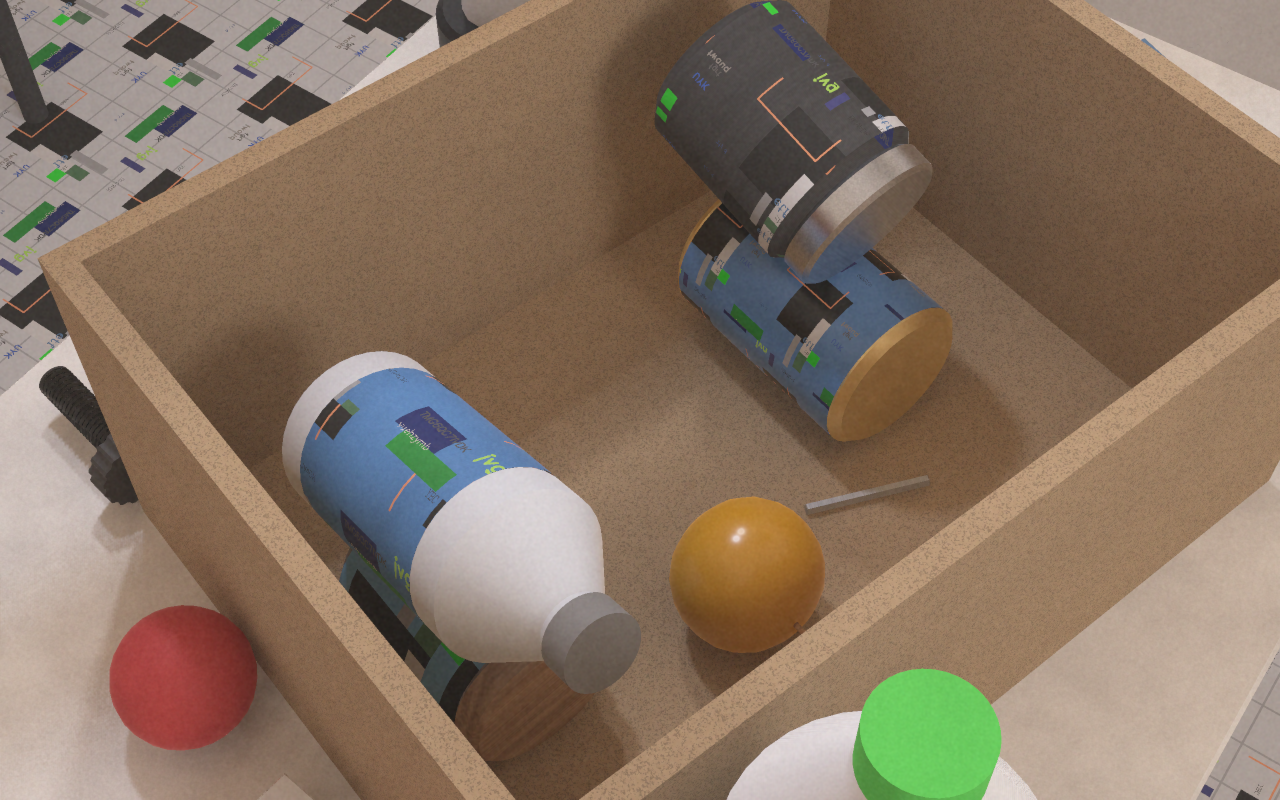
**Question:** Find the depth of the jar near column 790, row 139. [inches]
**Answer:** 27

**Question:** How far away does the bottle near column 458, row 520 sit from the point where this was shot? [inches]
**Answer:** 23

**Question:** Estimate the real-world distance between the ball near column 183, row 677 and the bottle near column 458, row 520. [inches]
**Answer:** 6

**Question:** Tell me how far into the scene the ball near column 183, row 677 sits, measured from the camera. [inches]
**Answer:** 26

